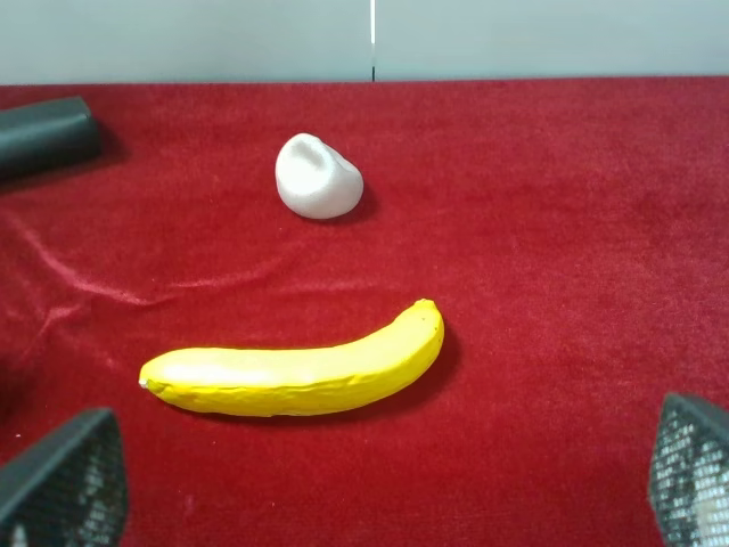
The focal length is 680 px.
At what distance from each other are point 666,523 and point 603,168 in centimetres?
49.0

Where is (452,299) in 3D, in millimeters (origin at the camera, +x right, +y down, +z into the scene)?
(63, 14, 475)

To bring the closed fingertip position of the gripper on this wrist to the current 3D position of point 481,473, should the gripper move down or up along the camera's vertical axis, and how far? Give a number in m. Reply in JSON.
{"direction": "down", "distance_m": 0.080}

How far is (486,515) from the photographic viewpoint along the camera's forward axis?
0.375 meters

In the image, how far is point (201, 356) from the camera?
409 mm

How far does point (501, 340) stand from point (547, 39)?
340mm

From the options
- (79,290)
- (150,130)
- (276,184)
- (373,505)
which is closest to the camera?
(373,505)

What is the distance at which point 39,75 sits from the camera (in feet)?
2.178

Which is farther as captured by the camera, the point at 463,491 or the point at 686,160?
the point at 686,160

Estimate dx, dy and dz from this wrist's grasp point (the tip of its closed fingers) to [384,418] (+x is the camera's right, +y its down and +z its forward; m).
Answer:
(0.009, 0.054, 0.294)

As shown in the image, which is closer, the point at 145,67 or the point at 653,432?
the point at 653,432

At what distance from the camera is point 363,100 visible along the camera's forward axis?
637 mm

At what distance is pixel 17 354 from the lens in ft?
1.476

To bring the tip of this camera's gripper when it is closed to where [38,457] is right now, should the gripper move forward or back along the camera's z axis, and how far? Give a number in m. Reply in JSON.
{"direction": "back", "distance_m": 0.023}

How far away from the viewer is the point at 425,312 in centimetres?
43.3

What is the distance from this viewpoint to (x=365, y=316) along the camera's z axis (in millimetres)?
466

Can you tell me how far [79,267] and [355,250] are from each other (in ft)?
0.658

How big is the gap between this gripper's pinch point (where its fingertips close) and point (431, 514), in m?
0.276

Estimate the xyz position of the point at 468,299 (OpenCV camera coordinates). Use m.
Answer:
(0.074, 0.014, 0.475)

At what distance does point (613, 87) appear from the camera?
2.109 ft

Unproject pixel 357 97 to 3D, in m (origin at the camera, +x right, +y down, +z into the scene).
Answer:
(-0.005, -0.169, 0.641)

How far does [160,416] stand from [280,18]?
0.389 meters

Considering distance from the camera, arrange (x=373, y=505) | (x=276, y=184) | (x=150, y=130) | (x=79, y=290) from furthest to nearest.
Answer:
(x=150, y=130) → (x=276, y=184) → (x=79, y=290) → (x=373, y=505)

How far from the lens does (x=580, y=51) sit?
0.657 m

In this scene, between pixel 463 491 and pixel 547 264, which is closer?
pixel 463 491

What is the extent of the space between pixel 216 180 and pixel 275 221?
0.072 m

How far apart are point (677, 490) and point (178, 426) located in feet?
1.137
